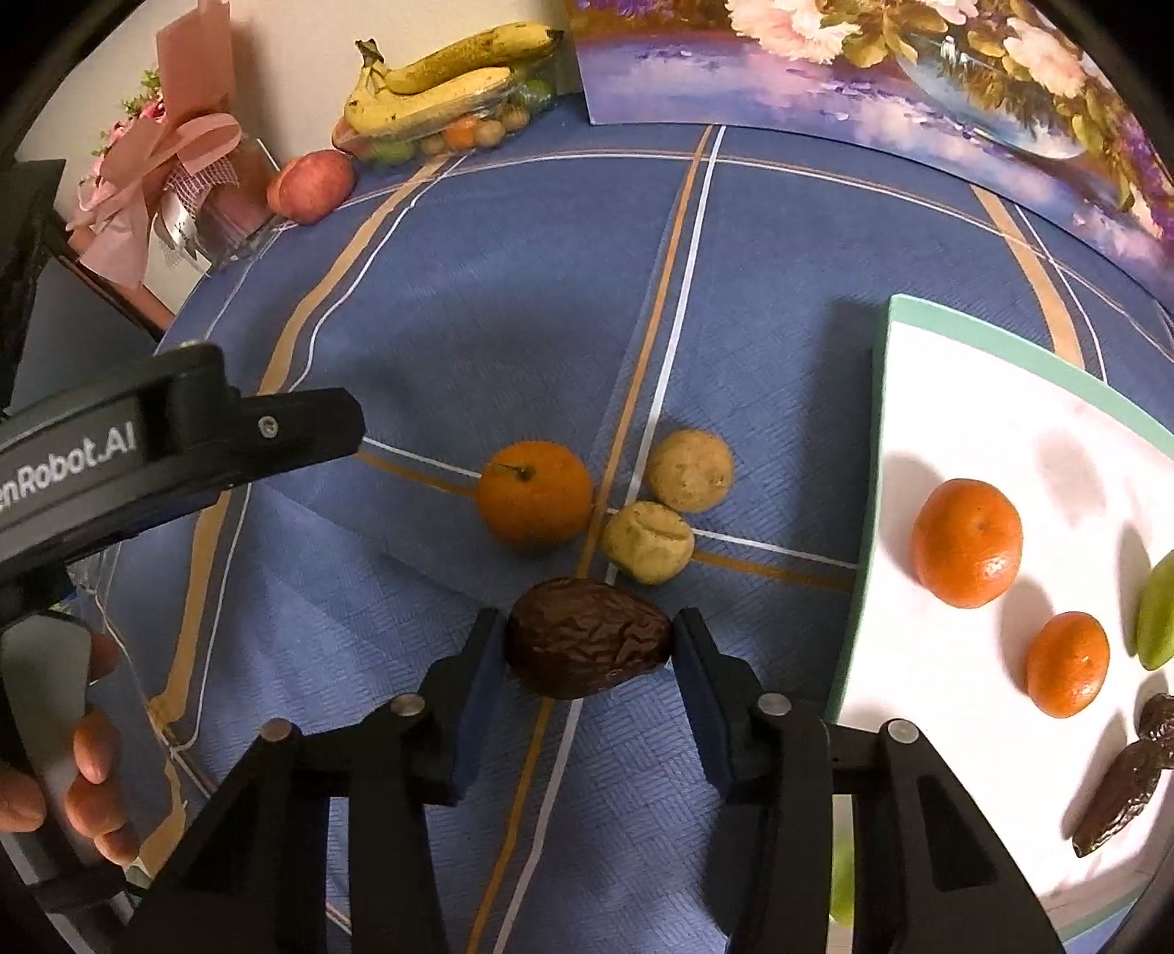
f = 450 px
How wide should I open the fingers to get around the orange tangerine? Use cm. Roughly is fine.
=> Around 4 centimetres.
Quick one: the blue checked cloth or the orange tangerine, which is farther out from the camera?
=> The blue checked cloth.
